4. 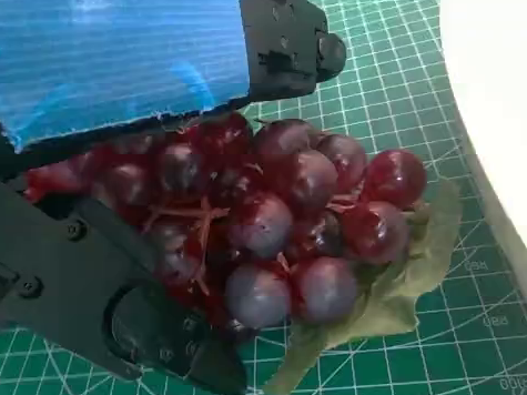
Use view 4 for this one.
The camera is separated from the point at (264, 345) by 7 inches.
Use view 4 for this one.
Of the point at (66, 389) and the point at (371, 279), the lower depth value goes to the point at (371, 279).
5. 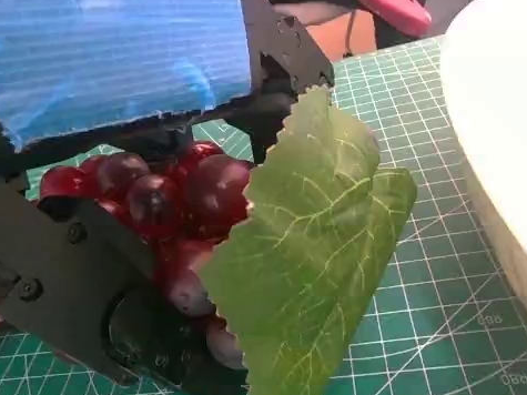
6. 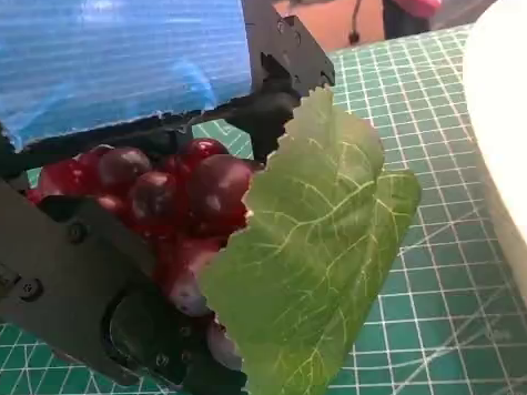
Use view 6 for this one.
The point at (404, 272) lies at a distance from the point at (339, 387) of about 2 inches.
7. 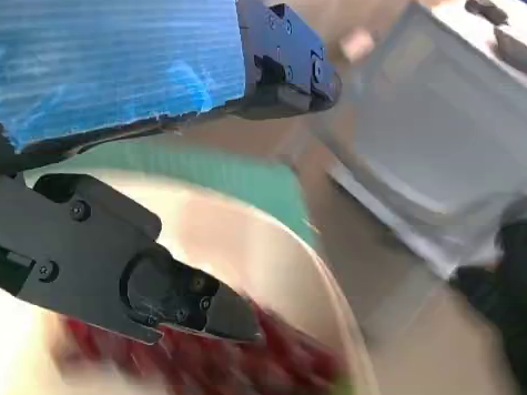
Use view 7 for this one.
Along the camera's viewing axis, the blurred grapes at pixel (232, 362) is 11 inches out.
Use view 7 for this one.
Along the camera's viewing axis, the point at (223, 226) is 13 inches out.
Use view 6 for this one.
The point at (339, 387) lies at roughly 6 inches from the camera.
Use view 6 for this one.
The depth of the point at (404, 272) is 8 inches.
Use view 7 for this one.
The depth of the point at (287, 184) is 18 inches.
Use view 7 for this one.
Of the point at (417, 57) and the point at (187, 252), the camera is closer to the point at (187, 252).
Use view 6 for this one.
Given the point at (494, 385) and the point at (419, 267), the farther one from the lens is the point at (419, 267).
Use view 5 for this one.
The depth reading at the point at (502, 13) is 7 inches.
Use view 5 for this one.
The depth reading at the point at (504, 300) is 7 inches.
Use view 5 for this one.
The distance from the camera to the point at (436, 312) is 7 inches.
